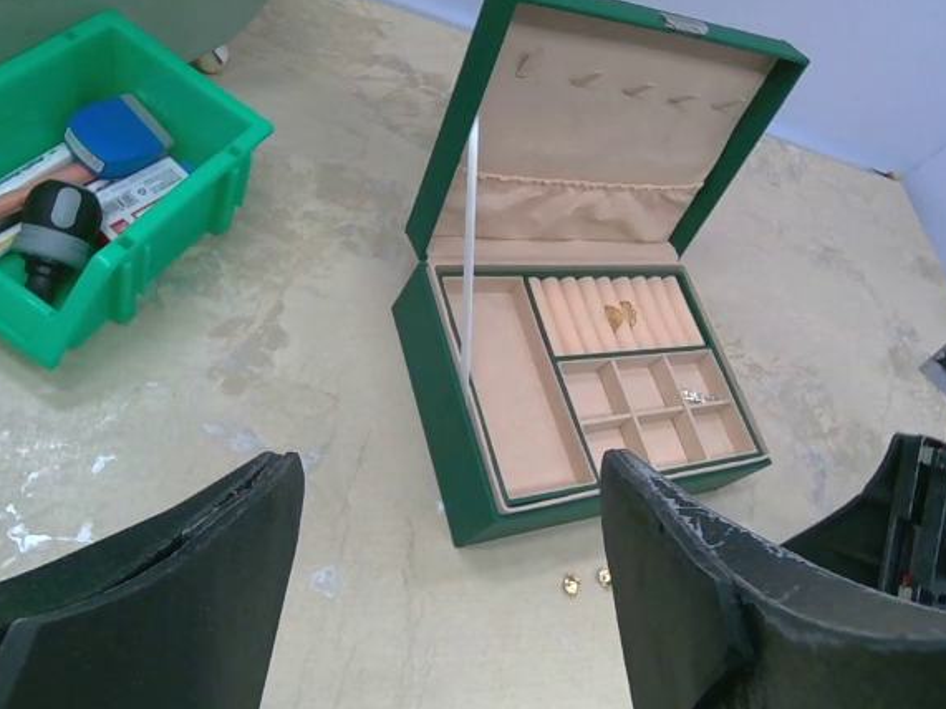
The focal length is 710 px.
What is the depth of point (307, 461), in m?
0.42
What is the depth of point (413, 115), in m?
0.60
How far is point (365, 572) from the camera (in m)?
0.40
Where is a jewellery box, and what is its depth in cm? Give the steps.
Location: (618, 98)
Edges: (567, 521), (617, 0)
Apparent size = sqrt((617 - 567)^2 + (521 - 0)^2) = 523 px
Real size ≈ 29.9 cm
Distance = focal length * real size / apparent size = 710 * 29.9 / 523 = 40.6 cm
